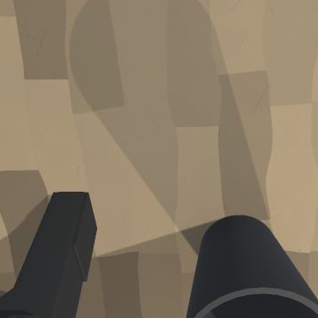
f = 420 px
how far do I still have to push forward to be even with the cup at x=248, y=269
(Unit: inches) 1.3 in.
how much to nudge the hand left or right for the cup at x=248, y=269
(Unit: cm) Right: 1.8 cm.
